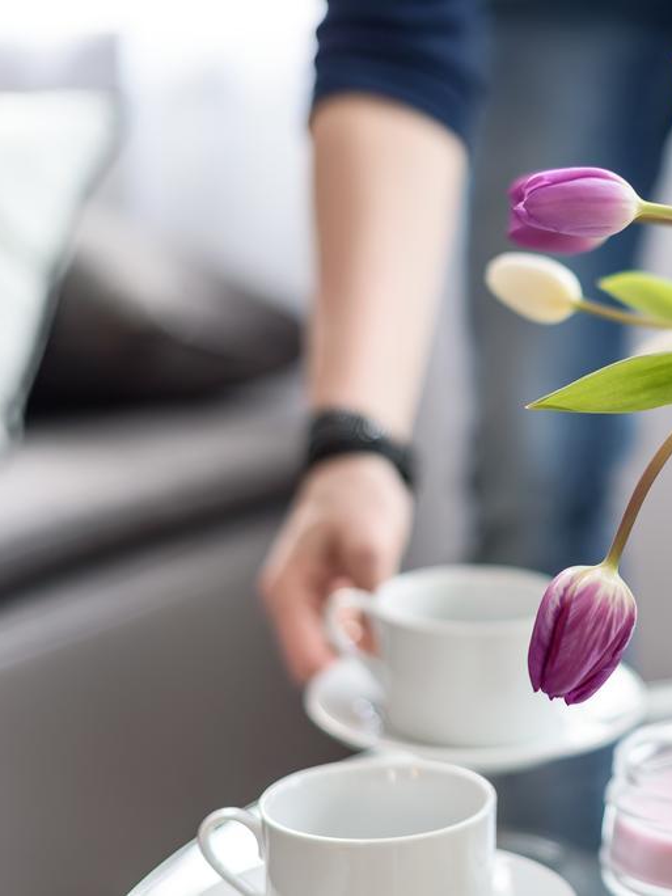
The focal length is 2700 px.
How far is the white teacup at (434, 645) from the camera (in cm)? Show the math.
Edges: (329, 629), (532, 629)
True size ~ 8.9 cm
Size in pixels = 532 - 329 = 203 px
Distance from the camera = focal length * true size / size in pixels = 2700 * 8.9 / 203 = 118.4 cm
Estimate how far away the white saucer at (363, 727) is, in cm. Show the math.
Edges: (304, 712), (643, 719)
True size ~ 15.3 cm
Size in pixels = sqrt((643 - 304)**2 + (719 - 712)**2) = 339 px
Distance from the camera = focal length * true size / size in pixels = 2700 * 15.3 / 339 = 121.9 cm
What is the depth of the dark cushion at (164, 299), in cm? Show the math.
Edges: (46, 326), (302, 326)
True size ~ 21.9 cm
Size in pixels = 302 - 46 = 256 px
Distance from the camera = focal length * true size / size in pixels = 2700 * 21.9 / 256 = 231.0 cm
